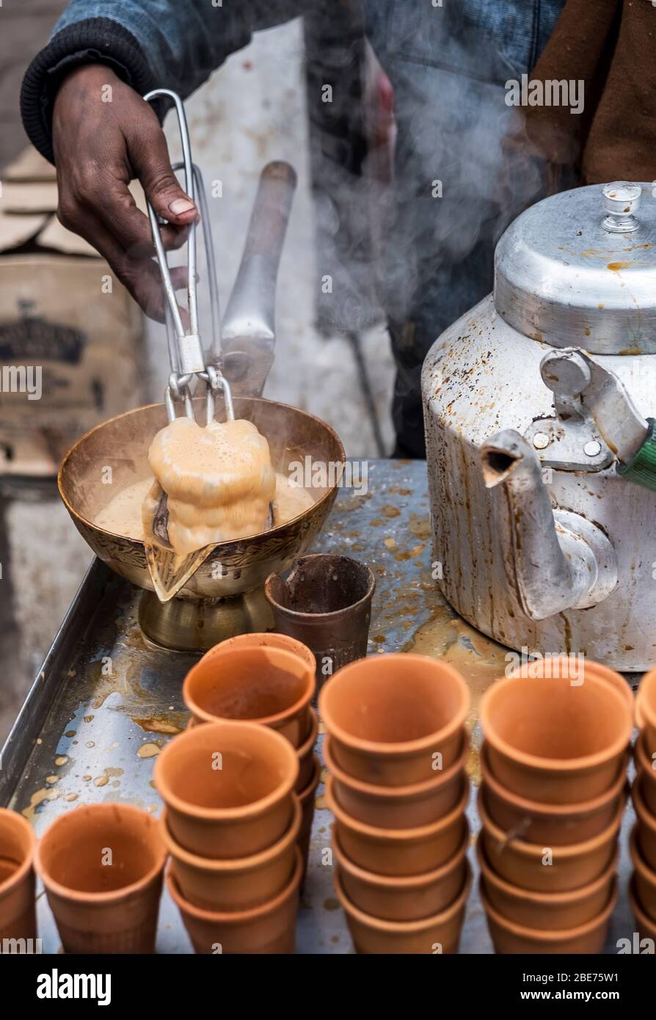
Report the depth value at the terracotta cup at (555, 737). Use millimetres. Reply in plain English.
The terracotta cup at (555, 737) is at a depth of 740 millimetres.

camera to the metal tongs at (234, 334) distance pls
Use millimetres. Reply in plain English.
Along the camera's viewing axis, the metal tongs at (234, 334) is 1036 millimetres out.

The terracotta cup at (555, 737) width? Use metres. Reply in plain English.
Edge to edge, the terracotta cup at (555, 737) spans 0.066 metres.

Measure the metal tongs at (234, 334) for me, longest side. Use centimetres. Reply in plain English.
The span of the metal tongs at (234, 334) along its longest direction is 32.5 centimetres.

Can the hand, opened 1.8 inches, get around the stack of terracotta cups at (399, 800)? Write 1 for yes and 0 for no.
0

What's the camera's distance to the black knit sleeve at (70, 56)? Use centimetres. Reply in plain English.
The camera is separated from the black knit sleeve at (70, 56) by 108.4 centimetres.

